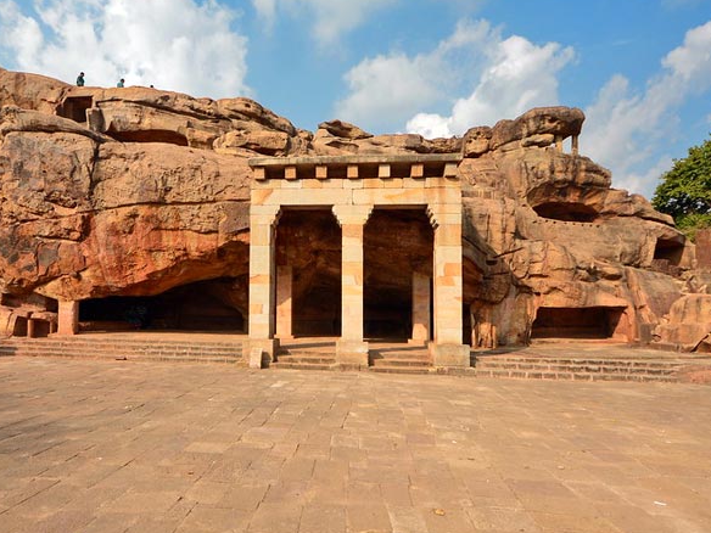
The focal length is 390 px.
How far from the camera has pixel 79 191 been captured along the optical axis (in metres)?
14.2

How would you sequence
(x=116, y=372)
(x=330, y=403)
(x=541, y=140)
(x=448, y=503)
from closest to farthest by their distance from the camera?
(x=448, y=503), (x=330, y=403), (x=116, y=372), (x=541, y=140)

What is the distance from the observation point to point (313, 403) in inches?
310

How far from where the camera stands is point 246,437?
18.9 ft

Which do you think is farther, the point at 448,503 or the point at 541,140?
the point at 541,140

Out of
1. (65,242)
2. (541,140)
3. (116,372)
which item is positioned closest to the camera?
(116,372)

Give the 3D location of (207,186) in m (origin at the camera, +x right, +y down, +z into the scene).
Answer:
(-5.65, -3.05, 14.59)

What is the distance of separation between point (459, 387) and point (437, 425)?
3.58 meters

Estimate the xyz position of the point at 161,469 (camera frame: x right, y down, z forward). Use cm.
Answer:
(-227, 235, 458)

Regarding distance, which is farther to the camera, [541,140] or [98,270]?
[541,140]

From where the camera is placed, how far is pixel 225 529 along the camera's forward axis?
3.45 metres

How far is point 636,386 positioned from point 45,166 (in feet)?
67.1

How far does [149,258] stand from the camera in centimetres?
1495

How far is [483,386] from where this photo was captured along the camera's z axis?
1034 centimetres

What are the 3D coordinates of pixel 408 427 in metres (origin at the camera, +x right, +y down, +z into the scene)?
(0.84, 2.60, 6.52)

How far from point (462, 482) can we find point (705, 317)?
1455 cm

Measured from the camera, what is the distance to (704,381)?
37.0 feet

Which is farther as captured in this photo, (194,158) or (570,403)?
(194,158)

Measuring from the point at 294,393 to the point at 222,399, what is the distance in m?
1.54

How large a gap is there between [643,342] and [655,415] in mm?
10347

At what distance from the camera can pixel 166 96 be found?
23318 mm

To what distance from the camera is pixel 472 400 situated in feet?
28.3

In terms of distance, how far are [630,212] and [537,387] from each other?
723 inches
